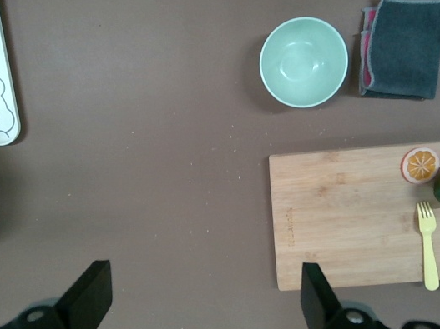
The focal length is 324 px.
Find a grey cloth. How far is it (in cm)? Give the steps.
Pixel: (403, 47)
Opposite edges: (398, 97), (405, 0)
Span in the image = sqrt((405 - 398)^2 + (97 - 0)^2) = 97 px
Physical span: about 13.9 cm
Distance from the camera = focal length * physical span / span in the image = 324 * 13.9 / 97 = 46.4 cm
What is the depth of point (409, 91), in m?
0.467
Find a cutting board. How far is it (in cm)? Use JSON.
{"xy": [354, 210], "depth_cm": 51.9}
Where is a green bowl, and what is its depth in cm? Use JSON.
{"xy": [304, 61], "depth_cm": 47.5}
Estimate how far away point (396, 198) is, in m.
0.512
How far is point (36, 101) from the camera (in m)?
0.516
